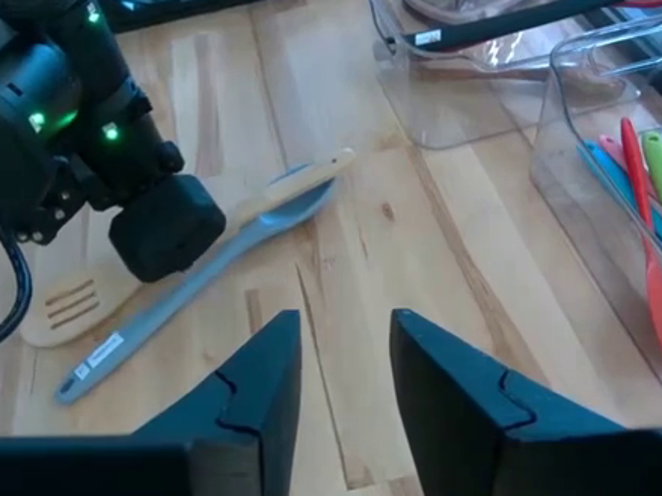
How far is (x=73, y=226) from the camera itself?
0.429m

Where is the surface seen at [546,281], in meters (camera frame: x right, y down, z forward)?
(0.157, 0.024, 0.365)

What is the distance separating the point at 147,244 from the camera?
289 mm

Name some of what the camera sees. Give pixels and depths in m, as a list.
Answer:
- wooden spatula [70, 309]: 0.382 m

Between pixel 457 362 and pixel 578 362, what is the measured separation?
11.52 inches

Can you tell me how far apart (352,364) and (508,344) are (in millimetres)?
108

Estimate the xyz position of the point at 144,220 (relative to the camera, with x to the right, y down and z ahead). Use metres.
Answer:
(-0.115, -0.017, 0.296)

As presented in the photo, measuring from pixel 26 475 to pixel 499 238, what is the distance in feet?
1.270

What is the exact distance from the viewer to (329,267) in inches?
15.18

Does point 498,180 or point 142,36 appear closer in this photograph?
point 498,180

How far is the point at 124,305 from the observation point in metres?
0.381

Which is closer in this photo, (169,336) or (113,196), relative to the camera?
(113,196)

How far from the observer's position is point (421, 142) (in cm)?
45.3

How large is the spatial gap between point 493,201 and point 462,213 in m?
0.029

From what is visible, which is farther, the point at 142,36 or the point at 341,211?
the point at 142,36

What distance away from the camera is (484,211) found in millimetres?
404

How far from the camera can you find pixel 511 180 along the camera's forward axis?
1.378 feet

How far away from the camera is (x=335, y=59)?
53.3cm
